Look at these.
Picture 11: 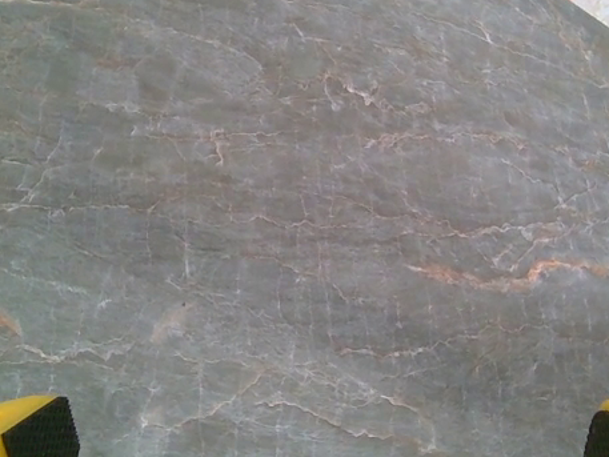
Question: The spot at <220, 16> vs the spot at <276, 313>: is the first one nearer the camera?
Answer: No.

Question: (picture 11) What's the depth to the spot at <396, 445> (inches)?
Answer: 11.0

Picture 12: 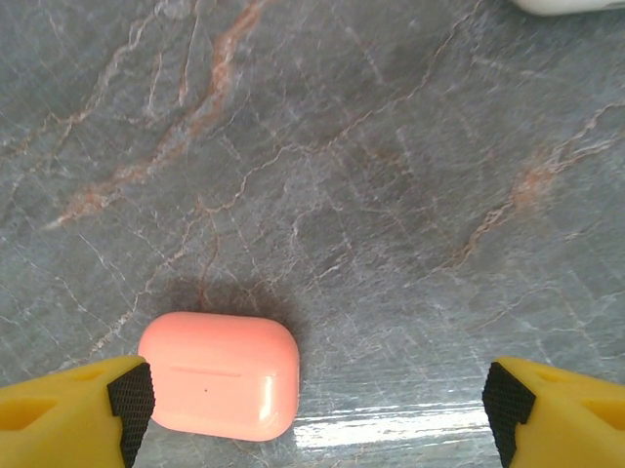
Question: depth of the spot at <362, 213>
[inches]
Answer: 5.3

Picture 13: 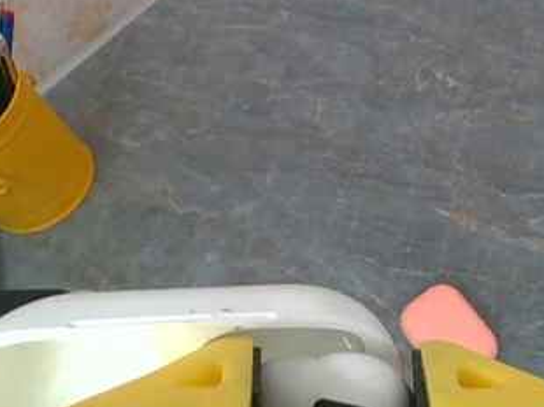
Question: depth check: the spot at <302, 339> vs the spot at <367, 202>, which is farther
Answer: spot at <367, 202>

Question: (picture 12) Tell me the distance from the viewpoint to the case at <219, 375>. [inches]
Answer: 5.1

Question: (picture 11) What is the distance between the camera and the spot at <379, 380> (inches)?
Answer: 11.4

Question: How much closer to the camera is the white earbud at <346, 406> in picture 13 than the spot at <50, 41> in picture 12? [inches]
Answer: 2.2

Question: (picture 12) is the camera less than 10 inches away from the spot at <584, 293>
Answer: Yes.

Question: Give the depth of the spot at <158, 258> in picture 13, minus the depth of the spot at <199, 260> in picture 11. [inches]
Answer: 10.0

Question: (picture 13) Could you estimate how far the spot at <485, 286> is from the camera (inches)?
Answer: 17.9

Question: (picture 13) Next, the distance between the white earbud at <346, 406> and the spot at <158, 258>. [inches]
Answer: 17.7

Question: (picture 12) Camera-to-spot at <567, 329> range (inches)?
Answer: 5.1

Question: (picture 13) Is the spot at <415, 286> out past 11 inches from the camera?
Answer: Yes.

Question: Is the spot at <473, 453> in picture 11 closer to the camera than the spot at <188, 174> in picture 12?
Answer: No.

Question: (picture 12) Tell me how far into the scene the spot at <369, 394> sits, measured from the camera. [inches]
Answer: 5.7

